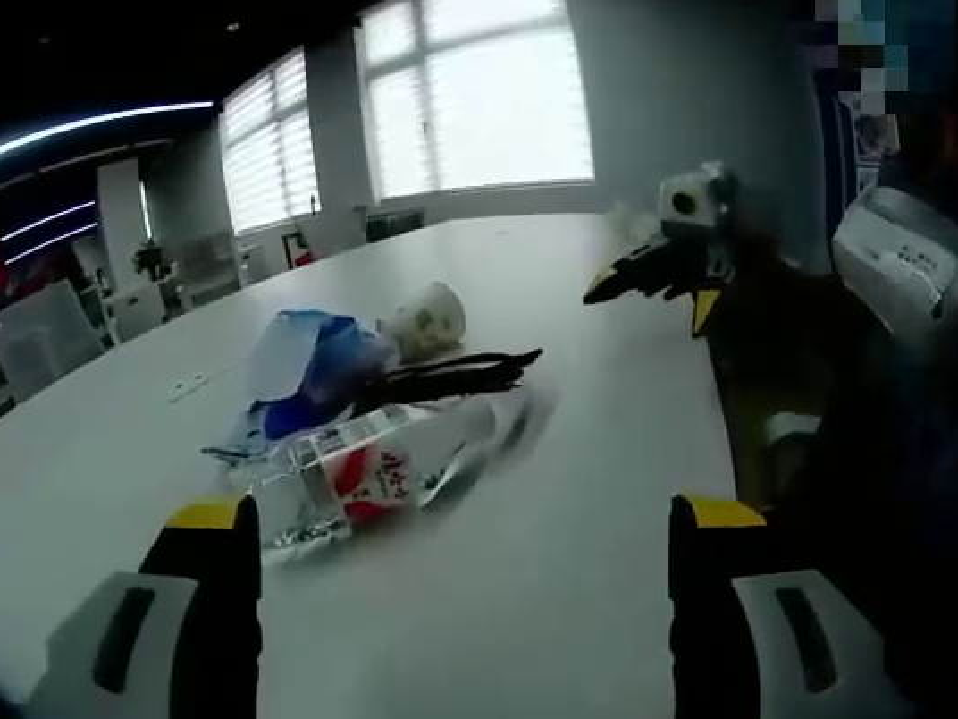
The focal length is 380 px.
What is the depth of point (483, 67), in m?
2.24
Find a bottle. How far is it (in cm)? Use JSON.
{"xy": [331, 480], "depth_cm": 17.8}
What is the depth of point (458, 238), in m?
1.29
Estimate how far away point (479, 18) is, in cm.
208.3
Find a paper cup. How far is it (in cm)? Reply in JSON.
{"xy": [428, 326], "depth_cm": 40.6}
